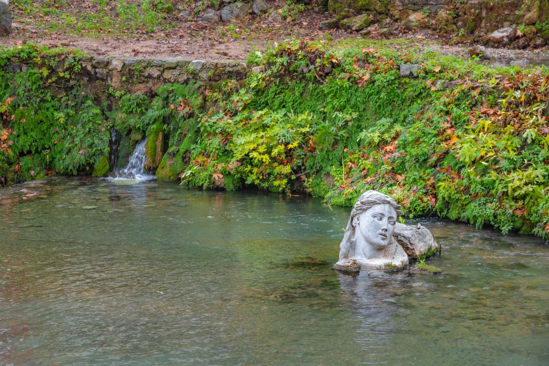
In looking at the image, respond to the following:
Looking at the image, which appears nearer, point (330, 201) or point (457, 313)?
point (457, 313)

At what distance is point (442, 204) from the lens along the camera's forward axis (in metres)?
11.2

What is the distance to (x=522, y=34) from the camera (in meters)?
18.4

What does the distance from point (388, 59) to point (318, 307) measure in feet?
27.9

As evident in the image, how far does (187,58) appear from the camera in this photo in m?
17.0

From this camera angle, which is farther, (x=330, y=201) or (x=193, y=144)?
(x=193, y=144)

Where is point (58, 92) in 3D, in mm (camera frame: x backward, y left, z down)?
(-16875, 5903, -2483)

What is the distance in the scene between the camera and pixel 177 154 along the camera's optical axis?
15750 millimetres

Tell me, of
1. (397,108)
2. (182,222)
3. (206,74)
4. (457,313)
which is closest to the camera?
(457,313)

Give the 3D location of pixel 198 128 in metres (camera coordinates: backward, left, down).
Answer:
(-15.80, 1.94, -1.39)

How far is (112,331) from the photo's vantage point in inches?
242

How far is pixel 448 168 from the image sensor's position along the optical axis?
11.4 meters

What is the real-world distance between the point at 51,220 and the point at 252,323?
20.5 ft

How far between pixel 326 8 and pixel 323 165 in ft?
33.8

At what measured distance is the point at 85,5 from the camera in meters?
22.5

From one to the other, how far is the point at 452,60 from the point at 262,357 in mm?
9740

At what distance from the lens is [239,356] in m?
5.62

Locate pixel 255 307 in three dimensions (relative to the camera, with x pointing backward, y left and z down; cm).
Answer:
(-683, 20, 138)

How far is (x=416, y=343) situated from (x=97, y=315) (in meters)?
3.30

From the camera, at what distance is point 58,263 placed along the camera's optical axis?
855 centimetres

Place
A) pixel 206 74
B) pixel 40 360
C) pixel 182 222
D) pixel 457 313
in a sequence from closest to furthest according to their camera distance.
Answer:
pixel 40 360, pixel 457 313, pixel 182 222, pixel 206 74

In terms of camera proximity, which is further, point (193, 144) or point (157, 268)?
point (193, 144)

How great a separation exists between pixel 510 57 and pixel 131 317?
14.3 metres
